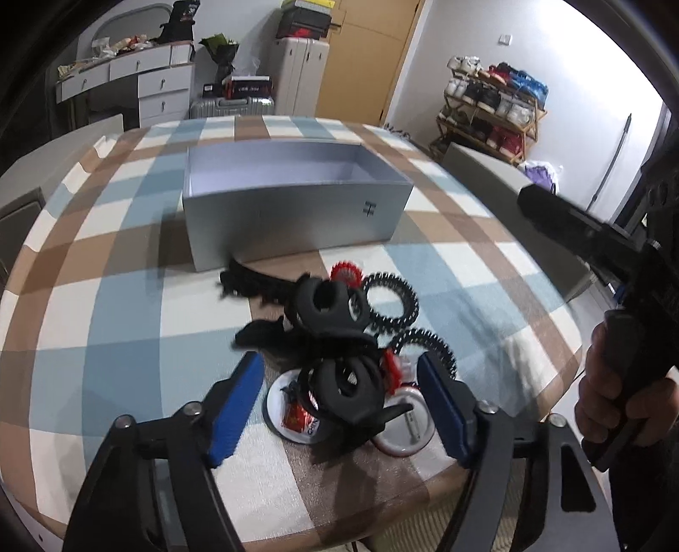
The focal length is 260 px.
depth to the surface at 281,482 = 4in
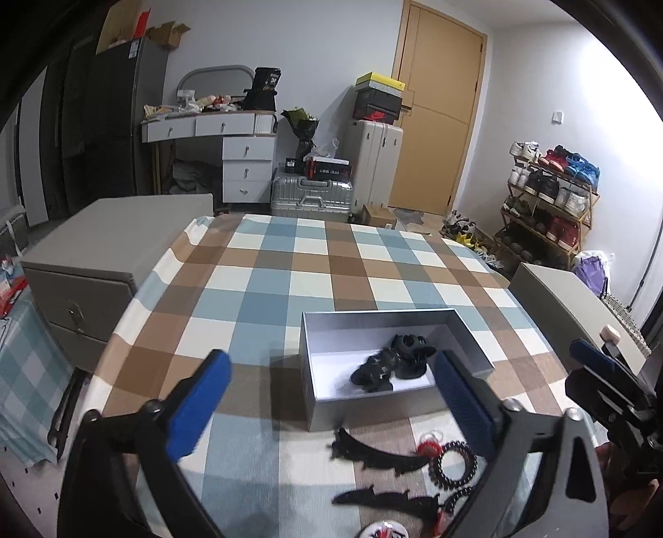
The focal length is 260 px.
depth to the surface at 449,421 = 9in
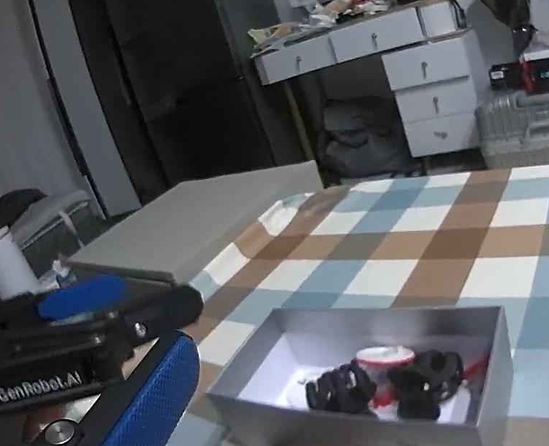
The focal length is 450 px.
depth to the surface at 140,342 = 7in
